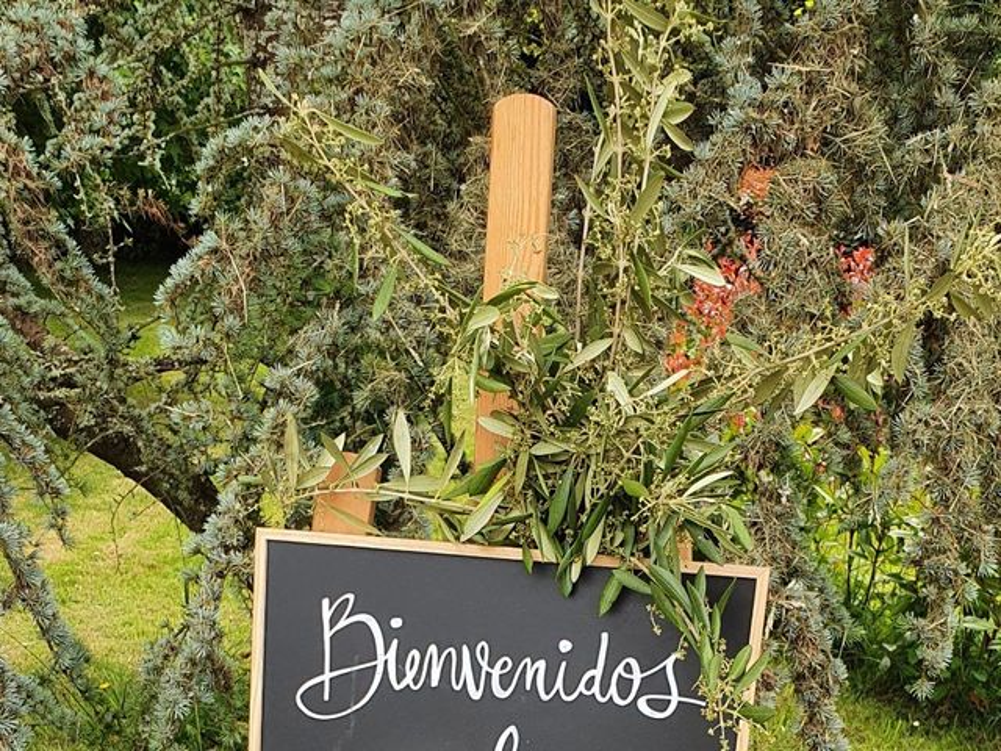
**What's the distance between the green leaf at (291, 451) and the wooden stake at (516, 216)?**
approximately 0.31 m

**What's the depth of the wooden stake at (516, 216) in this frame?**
approximately 1.69 m

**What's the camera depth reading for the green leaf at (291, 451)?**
approximately 1.69 m

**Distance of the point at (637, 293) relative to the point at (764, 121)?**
approximately 0.28 m

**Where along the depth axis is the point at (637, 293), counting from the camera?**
approximately 1.65 m

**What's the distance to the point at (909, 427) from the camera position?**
approximately 1.86 m

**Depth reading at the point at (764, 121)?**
approximately 1.81 m

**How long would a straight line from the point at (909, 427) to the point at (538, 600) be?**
approximately 0.47 m

